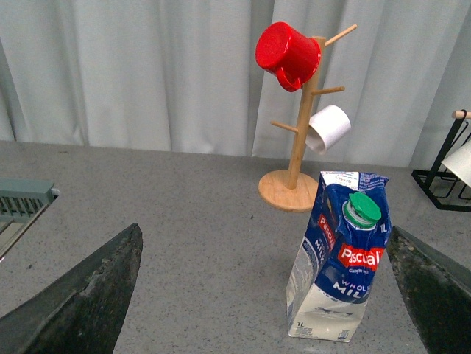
EE-frame delta to the red mug at pixel (x=288, y=54) (cm): right by 6.3 / up by 1.7 / forward by 34.8
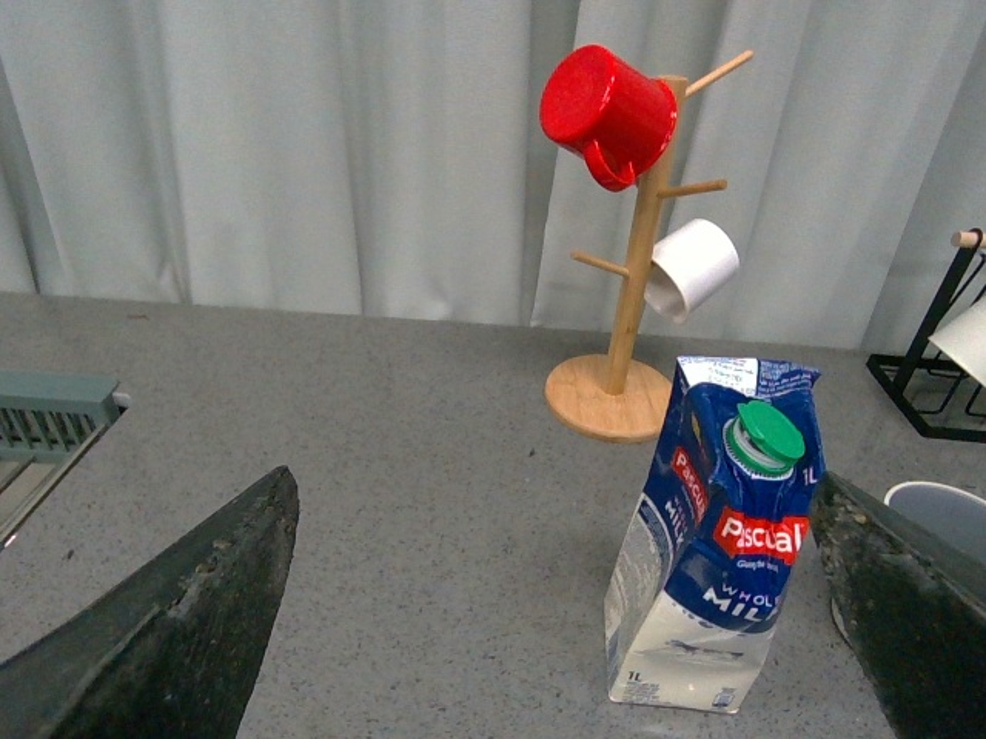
EE-frame delta to the red mug at pixel (x=610, y=114) (cm): right by 6.7 / up by 1.7 / forward by 35.0
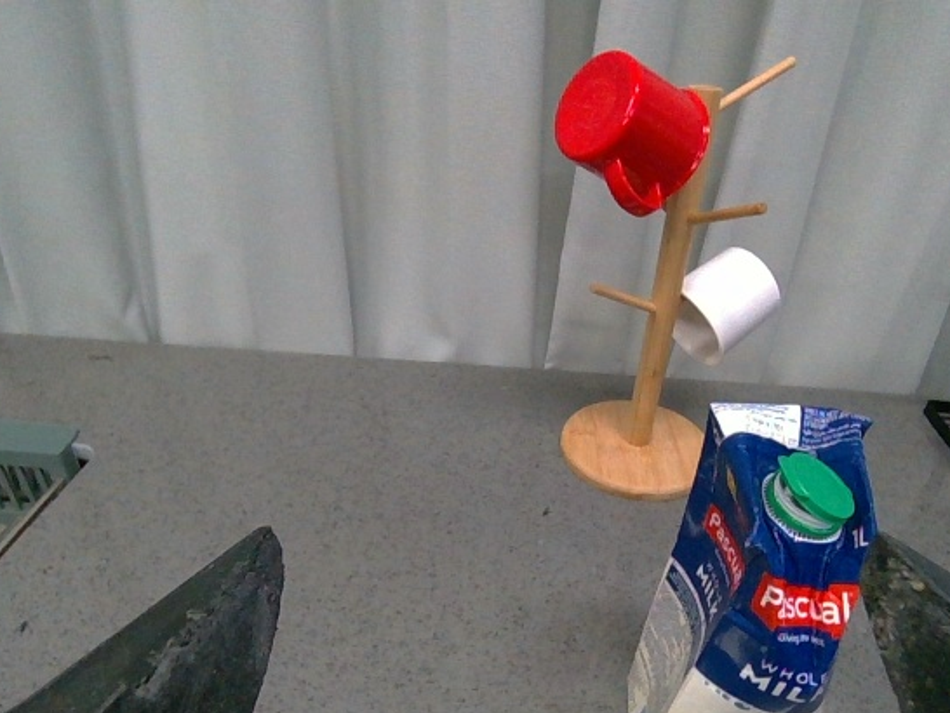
EE-frame delta to the red mug at pixel (x=628, y=126) (cm): right by 6.2 / up by 1.9 / forward by 34.6
